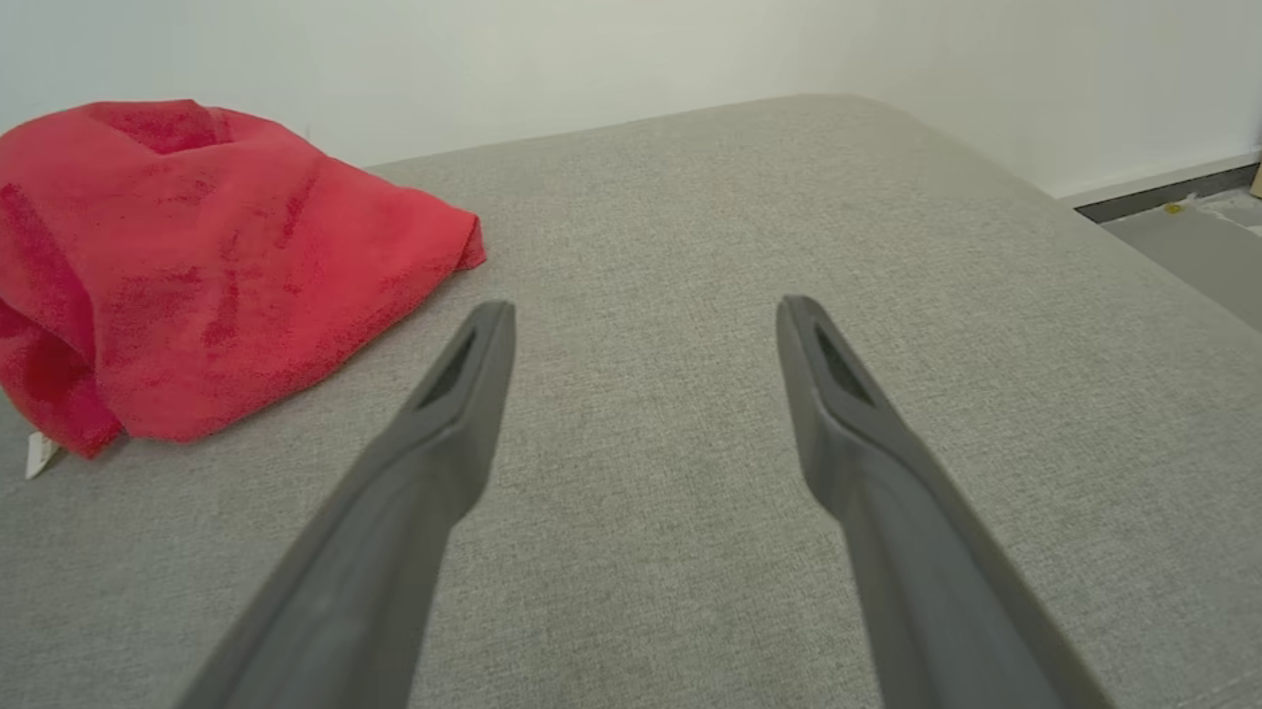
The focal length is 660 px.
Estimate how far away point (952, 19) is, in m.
0.72
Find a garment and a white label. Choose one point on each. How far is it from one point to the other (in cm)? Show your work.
Garment: pixel (164, 262), depth ≈ 24.5 cm
White label: pixel (45, 447), depth ≈ 26.0 cm
Offset in the image plane ≈ 10.1 cm
Depth offset = 26.0 - 24.5 = 1.5 cm
Straight-line distance = √(offset in the image plane² + depth offset²) = √(10.1² + 1.5²) = 10.2 cm
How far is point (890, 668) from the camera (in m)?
0.07
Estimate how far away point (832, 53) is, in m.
0.71
